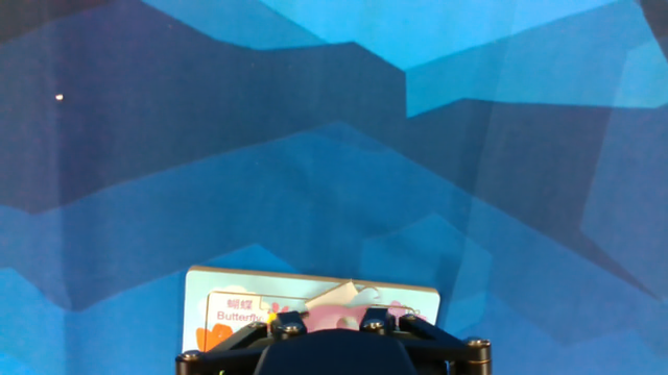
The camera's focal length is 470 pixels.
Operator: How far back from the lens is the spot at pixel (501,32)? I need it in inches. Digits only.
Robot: 9.3
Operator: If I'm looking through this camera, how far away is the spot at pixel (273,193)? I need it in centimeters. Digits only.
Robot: 25.7
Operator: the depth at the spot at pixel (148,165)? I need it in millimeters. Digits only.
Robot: 249
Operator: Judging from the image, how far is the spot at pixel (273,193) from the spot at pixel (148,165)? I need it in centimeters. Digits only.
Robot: 6.7
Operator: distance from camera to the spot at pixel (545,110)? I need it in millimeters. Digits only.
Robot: 251
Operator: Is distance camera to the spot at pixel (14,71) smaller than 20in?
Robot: Yes.
